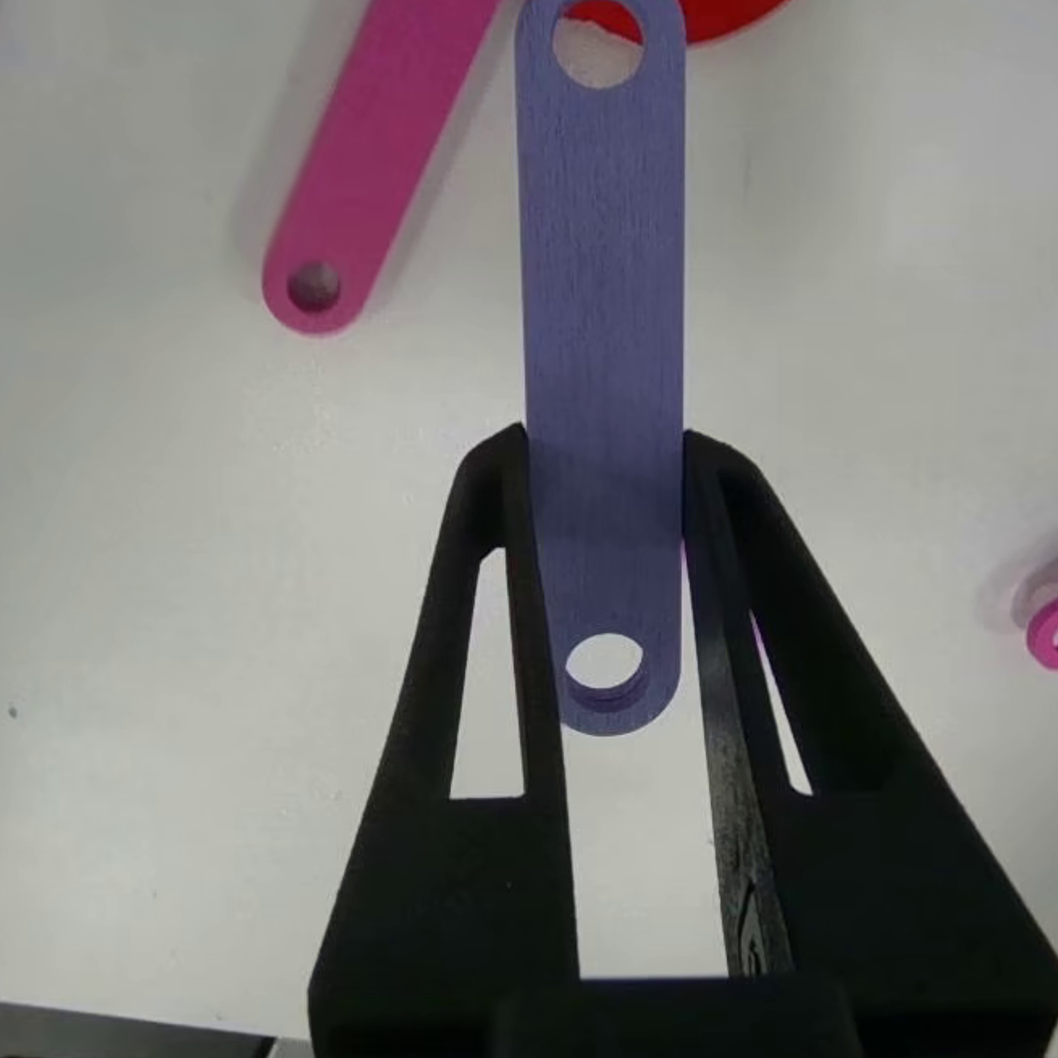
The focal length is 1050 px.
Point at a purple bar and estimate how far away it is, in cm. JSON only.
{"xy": [600, 343], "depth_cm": 11.9}
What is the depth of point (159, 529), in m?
0.20
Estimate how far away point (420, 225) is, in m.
0.18
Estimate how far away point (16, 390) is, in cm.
18.0
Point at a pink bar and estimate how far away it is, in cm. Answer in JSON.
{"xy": [382, 130], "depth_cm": 16.8}
